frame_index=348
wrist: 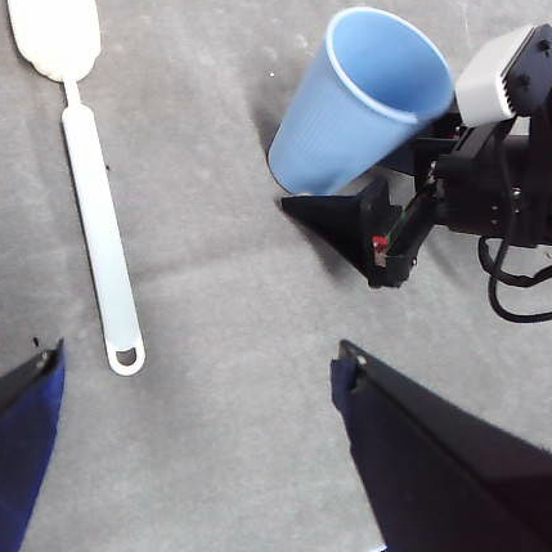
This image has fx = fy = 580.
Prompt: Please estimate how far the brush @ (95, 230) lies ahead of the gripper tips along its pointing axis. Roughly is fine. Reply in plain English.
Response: In the pointing direction, the distance still to close between the jaws and the brush @ (95, 230) is 7 in.

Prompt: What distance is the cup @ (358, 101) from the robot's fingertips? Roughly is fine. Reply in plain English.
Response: From the fingertips, the distance to the cup @ (358, 101) comes to 9 in.

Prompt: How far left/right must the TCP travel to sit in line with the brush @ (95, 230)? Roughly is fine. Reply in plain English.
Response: Measured sideways from the fingers, the position of the brush @ (95, 230) is 2 in to the left.

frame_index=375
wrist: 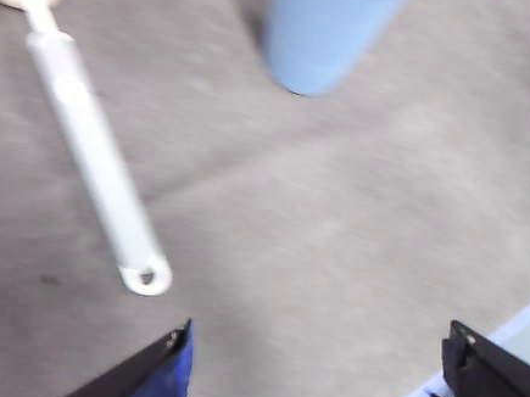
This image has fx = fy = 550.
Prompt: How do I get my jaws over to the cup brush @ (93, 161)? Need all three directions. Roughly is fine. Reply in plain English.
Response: Reaching the cup brush @ (93, 161) means the fingers travel 5 in to the left, 0 in up and 7 in forward.

